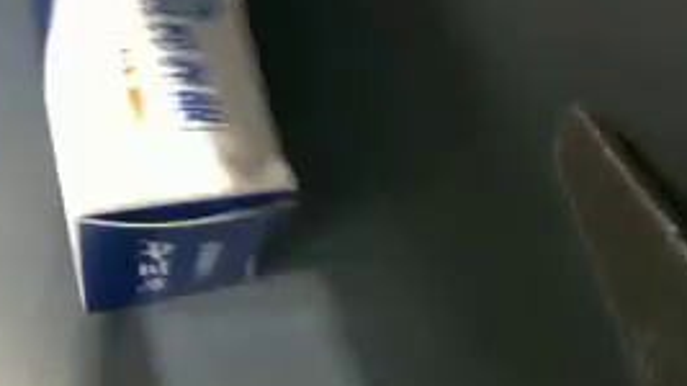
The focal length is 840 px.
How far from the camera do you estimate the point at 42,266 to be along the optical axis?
0.646ft

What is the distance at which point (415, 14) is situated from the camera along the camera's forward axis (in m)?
0.246

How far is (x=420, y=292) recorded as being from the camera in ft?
0.715

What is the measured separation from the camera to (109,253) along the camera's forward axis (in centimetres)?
16.5

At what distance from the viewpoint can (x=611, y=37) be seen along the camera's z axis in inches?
10.11

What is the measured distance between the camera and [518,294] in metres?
0.224

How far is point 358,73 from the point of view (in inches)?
9.29

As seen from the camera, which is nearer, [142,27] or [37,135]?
[142,27]

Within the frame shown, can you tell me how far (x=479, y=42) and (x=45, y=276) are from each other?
0.137 meters

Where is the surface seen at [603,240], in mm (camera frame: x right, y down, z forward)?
(33, 6, 119)

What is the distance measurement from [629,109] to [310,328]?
11.1 centimetres

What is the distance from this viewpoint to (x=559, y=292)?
226mm

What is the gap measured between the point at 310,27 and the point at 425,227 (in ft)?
0.213

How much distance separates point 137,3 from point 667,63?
0.163 m

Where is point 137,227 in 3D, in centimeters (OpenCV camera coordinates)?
(-4.0, 0.7, 15.8)

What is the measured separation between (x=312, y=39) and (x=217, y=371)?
96 millimetres

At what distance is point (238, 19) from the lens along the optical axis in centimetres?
16.5

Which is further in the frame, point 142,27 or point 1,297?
point 1,297

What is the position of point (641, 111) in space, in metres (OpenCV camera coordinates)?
(0.080, -0.023, 0.250)
